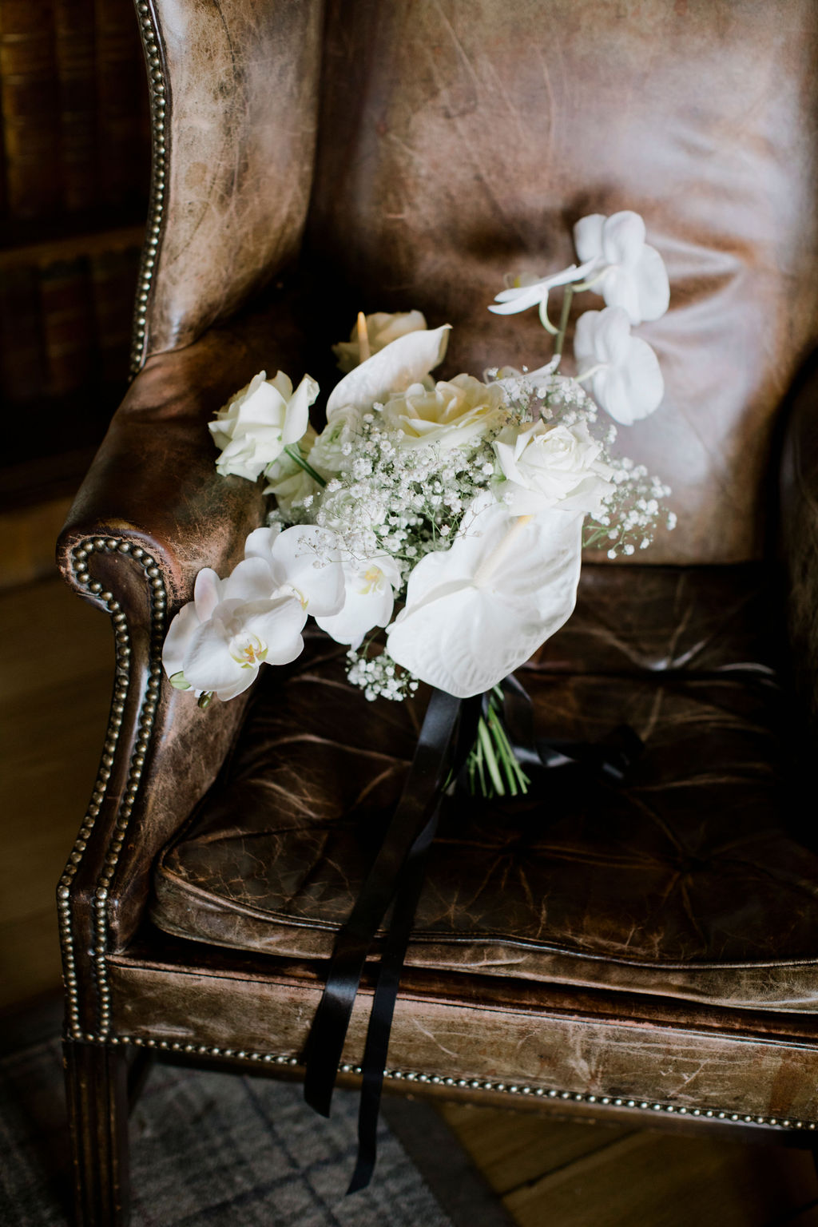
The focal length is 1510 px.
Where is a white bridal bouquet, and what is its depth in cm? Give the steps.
Pixel: (438, 491)
Edge pixels: (178, 687), (669, 295)
Span in pixels = √((669 - 178)² + (687 - 295)²) = 628 px
True span ≈ 36.6 cm
Depth = focal length · true span / span in pixels = 1510 · 36.6 / 628 = 88.0 cm
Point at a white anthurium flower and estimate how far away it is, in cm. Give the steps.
Pixel: (487, 597)
Edge pixels: (414, 671), (573, 512)
Span in pixels = √((573 - 414)² + (671 - 512)²) = 225 px
True span ≈ 13.0 cm
Depth = focal length · true span / span in pixels = 1510 · 13.0 / 225 = 87.2 cm
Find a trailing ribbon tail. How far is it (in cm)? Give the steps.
Pixel: (378, 901)
Edge pixels: (308, 1100), (448, 695)
Span in pixels = √((448 - 308)² + (1100 - 695)²) = 429 px
True span ≈ 26.0 cm
Depth = focal length · true span / span in pixels = 1510 · 26.0 / 429 = 91.5 cm
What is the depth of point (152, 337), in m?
1.031
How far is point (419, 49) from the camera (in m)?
1.086
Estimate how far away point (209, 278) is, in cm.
104.5
